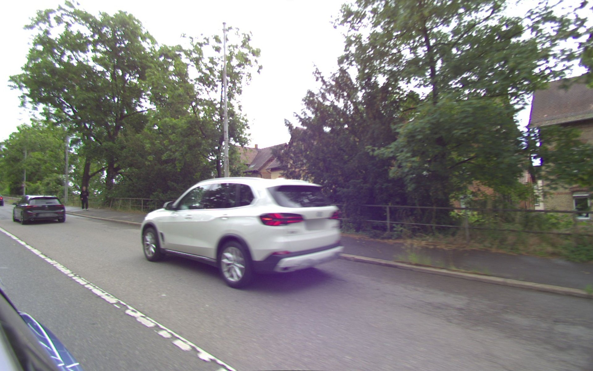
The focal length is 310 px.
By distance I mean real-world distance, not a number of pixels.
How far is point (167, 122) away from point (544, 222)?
16.2 m

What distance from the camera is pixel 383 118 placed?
30.3ft

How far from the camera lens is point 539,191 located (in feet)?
30.3

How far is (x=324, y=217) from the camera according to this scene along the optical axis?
3.88m

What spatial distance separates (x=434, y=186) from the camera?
26.9ft

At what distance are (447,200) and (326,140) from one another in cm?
398

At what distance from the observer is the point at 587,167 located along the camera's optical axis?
21.3ft

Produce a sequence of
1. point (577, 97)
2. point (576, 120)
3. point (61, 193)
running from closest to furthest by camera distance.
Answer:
1. point (576, 120)
2. point (577, 97)
3. point (61, 193)

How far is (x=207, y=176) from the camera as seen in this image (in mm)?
20631

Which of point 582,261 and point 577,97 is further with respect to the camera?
point 577,97

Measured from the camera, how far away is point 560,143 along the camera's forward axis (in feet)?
26.1

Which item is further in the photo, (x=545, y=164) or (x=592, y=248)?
(x=545, y=164)

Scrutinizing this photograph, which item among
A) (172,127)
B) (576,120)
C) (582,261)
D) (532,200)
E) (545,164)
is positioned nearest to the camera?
(582,261)

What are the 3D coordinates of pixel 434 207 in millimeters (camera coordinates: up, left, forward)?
(-649, -4040, 8734)

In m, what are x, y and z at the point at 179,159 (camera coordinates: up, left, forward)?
(1.42, 6.67, 18.38)

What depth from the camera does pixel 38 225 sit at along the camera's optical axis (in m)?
14.7

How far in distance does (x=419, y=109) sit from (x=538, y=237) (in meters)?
3.70

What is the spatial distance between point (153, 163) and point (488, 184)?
18.2m

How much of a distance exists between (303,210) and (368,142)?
24.8ft

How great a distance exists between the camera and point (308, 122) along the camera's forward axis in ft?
40.6

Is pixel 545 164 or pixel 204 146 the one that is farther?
pixel 204 146

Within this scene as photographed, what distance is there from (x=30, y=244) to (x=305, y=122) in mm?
9582

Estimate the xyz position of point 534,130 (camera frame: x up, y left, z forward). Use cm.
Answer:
(137, -629, 800)
